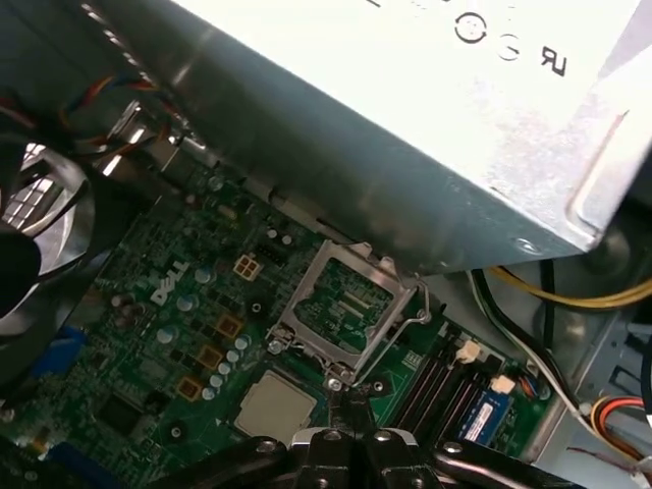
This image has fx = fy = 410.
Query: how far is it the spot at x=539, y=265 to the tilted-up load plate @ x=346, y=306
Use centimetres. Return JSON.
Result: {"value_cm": 11.3}
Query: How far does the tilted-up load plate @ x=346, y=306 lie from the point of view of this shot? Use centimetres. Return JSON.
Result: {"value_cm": 21.4}
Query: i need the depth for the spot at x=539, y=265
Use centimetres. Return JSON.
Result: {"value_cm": 22.8}
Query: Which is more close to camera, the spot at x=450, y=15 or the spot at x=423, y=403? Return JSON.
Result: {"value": "spot at x=450, y=15"}
